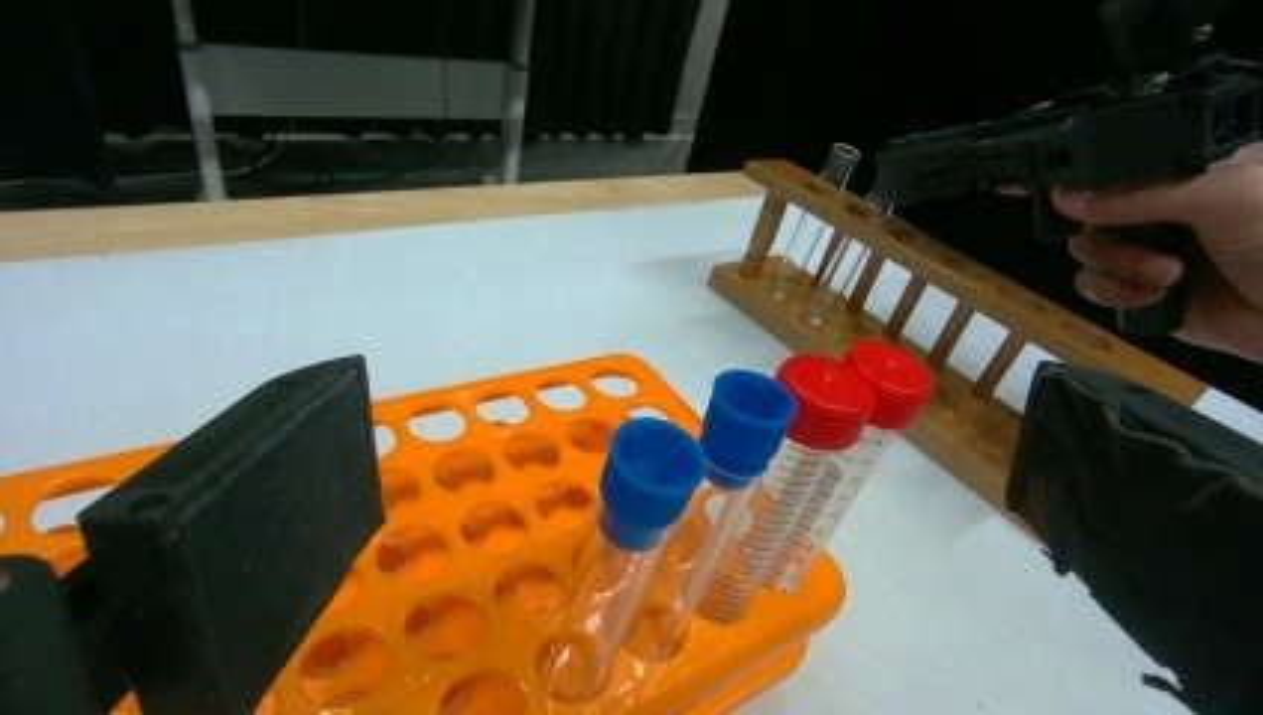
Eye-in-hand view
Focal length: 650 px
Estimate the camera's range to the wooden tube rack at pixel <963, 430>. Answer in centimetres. 32.6
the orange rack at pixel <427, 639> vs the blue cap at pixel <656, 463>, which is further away orange rack
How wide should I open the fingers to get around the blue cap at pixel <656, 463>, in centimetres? 1.4
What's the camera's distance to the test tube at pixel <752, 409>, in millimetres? 123
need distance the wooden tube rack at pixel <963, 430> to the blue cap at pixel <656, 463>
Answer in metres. 0.273
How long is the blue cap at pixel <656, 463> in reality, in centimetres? 2.1
